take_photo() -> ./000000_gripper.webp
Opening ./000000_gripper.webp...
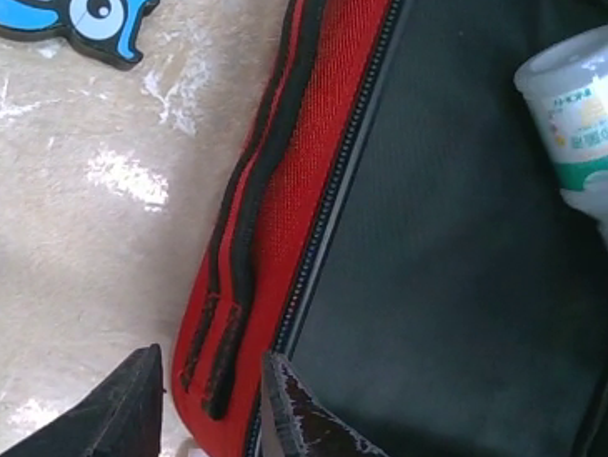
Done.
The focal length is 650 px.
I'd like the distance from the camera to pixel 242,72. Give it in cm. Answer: 25
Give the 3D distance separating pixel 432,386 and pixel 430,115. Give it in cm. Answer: 12
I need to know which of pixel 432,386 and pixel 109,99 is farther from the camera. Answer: pixel 432,386
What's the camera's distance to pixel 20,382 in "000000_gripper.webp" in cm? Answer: 22
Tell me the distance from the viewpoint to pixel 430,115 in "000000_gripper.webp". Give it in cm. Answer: 28
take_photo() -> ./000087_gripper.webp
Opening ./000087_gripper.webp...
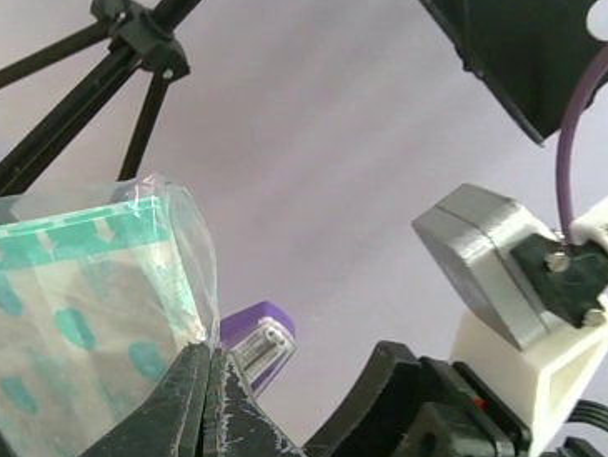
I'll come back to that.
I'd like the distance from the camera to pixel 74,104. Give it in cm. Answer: 40
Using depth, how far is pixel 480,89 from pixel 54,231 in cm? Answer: 51
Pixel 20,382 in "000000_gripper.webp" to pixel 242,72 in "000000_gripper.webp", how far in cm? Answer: 14
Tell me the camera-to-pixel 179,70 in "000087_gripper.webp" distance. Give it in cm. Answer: 44
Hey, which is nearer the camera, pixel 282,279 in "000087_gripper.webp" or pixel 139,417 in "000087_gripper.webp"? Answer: pixel 139,417 in "000087_gripper.webp"
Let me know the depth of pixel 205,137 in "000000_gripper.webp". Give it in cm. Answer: 25
